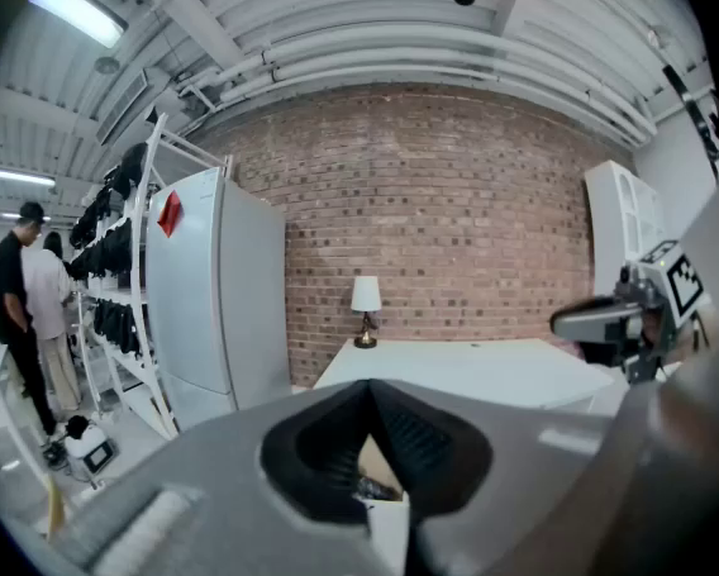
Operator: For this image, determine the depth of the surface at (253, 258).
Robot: 0.792 m.
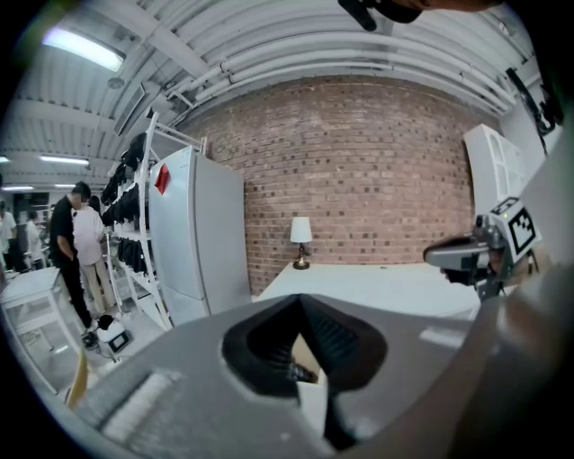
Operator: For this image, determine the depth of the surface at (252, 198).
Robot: 1.148 m.
